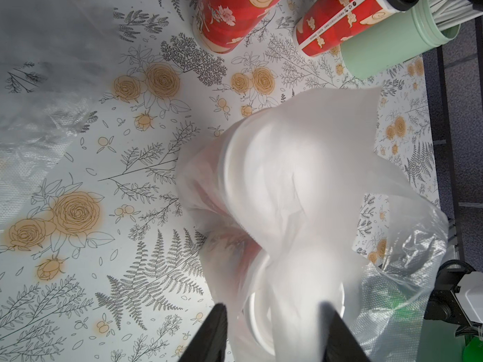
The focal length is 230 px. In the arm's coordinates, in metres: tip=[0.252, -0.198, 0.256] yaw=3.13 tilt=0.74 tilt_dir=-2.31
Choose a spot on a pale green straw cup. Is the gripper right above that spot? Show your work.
Pale green straw cup: at (405, 35)
Going straight down, the gripper lands at: (172, 232)
Error right in the picture ~ 0.308 m
Error up in the picture ~ 0.274 m
Picture right, in the arm's axes = (cos(yaw), sin(yaw)) = (cos(3.13), sin(3.13)) = (-1.000, 0.012)
Picture up, in the arm's axes = (-sin(yaw), cos(yaw)) = (-0.012, -1.000)
Move = error right * picture right + error up * picture up = 0.308 * (-1.000, 0.012) + 0.274 * (-0.012, -1.000) = (-0.311, -0.270) m
New position = tip + move = (0.252, -0.198) + (-0.311, -0.270) = (-0.059, -0.468) m
Distance to move = sqrt((-0.311)**2 + (-0.270)**2) = 0.412 m
Lined up (within 0.02 m)? 0.412 >= 0.02, so no
